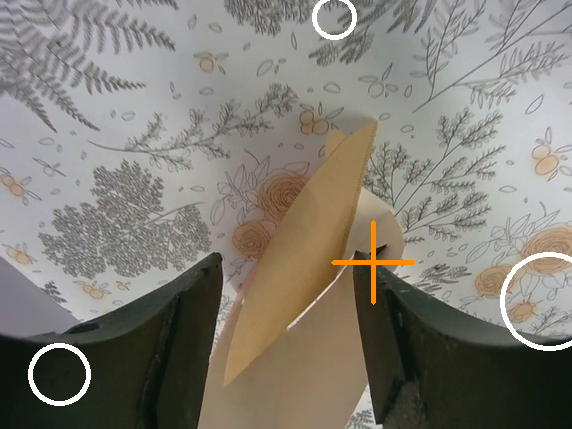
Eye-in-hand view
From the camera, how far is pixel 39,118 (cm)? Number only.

21.3

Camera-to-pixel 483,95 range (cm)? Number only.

19.1

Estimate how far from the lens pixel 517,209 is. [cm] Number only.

22.2

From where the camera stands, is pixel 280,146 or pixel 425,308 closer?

pixel 425,308

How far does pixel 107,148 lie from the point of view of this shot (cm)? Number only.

22.0

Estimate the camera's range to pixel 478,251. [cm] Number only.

23.8

